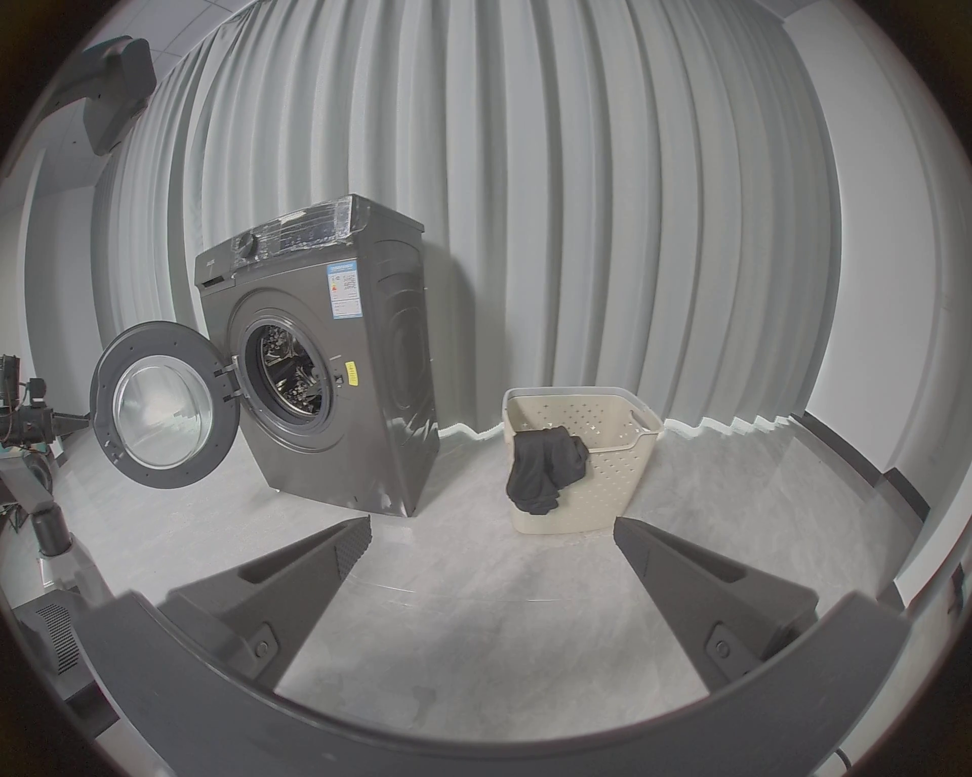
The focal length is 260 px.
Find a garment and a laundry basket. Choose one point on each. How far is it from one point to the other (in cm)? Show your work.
Garment: at (548, 457), depth ≈ 50.4 cm
Laundry basket: at (615, 425), depth ≈ 75.5 cm
Offset in the image plane ≈ 27.5 cm
Depth offset = 75.5 − 50.4 = 25.1 cm
Distance = √(offset in the image plane² + depth offset²) = √(27.5² + 25.1²) = 37.2 cm
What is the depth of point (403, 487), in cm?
67.6
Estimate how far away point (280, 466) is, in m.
0.71
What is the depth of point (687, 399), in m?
1.06
